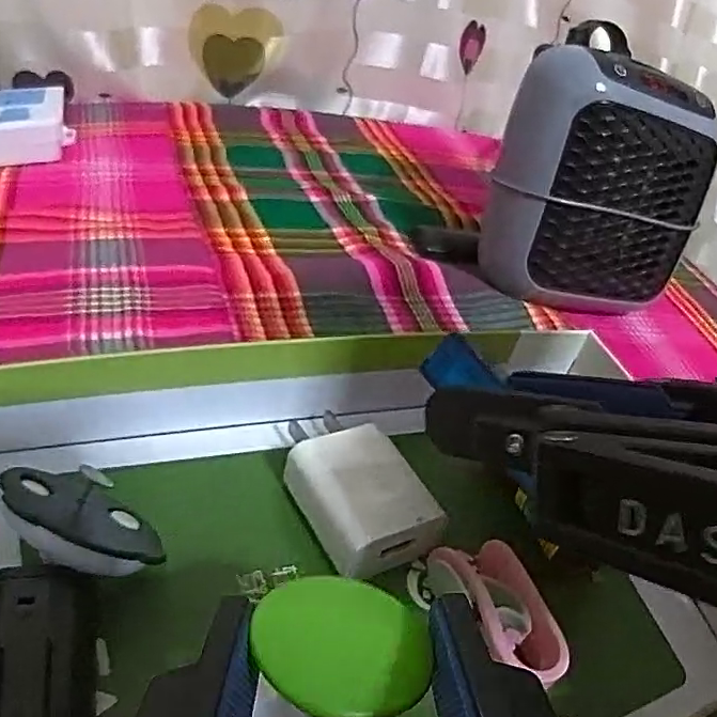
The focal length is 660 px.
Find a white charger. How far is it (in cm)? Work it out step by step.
Location: (367, 504)
Edges: (325, 434), (405, 566)
Size in the image = √((405 − 325)² + (566 − 434)²) = 154 px
True size ≈ 4.5 cm
Distance = focal length × true size ÷ size in the image = 660 × 4.5 ÷ 154 = 19.3 cm
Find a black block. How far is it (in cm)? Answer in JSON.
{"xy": [30, 659], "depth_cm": 12.6}
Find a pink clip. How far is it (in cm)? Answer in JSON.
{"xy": [505, 617], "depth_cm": 17.0}
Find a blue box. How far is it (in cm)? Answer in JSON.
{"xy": [457, 362], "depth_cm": 18.4}
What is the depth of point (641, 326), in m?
0.338
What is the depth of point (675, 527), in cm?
8.4
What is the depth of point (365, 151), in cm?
42.4
